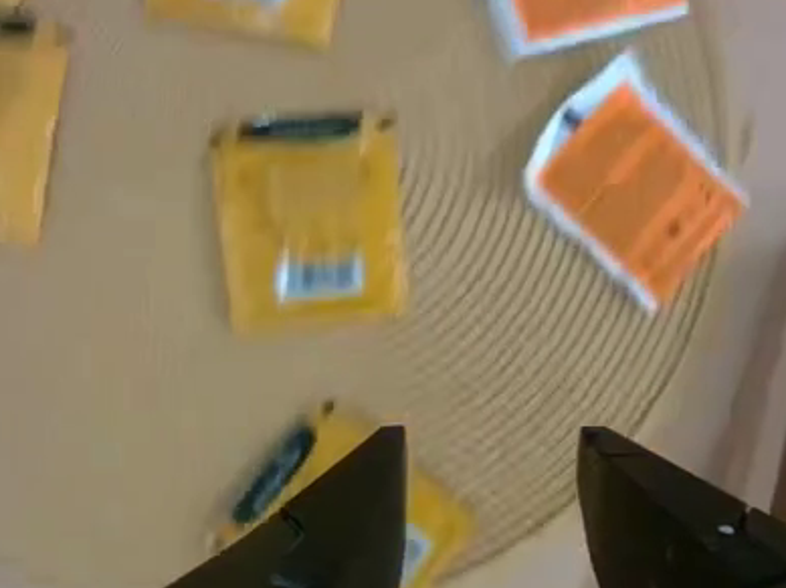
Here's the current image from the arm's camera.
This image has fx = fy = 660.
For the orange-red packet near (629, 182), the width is 79 mm.
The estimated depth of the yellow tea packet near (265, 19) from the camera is 232 mm.
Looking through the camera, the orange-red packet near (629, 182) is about 252 mm away.
